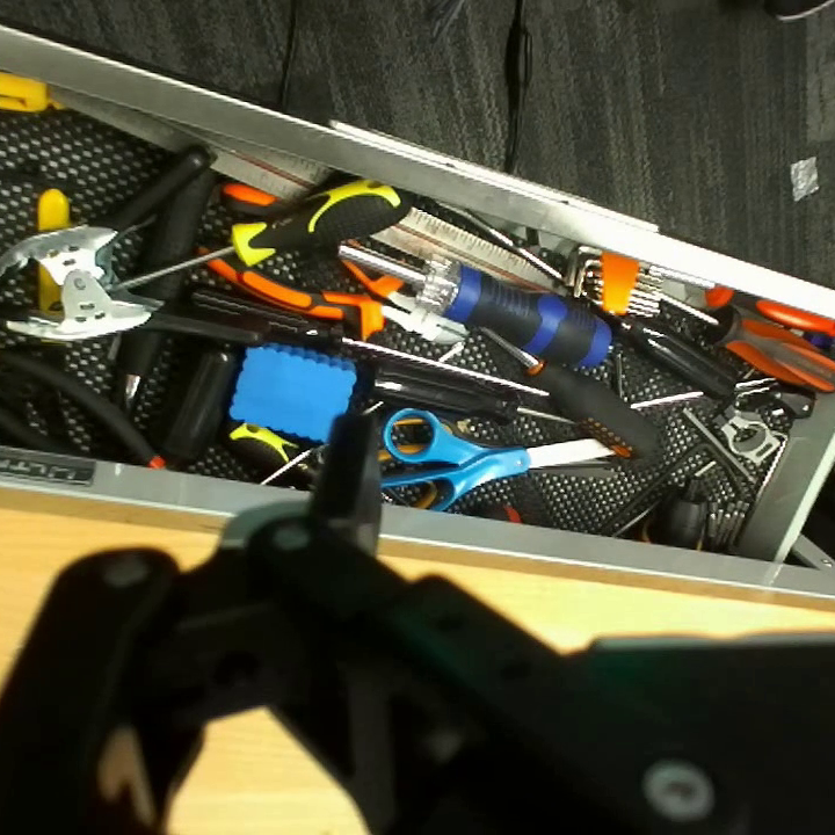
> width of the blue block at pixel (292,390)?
About 0.057 meters.
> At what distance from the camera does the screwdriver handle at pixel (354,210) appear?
About 0.404 meters.
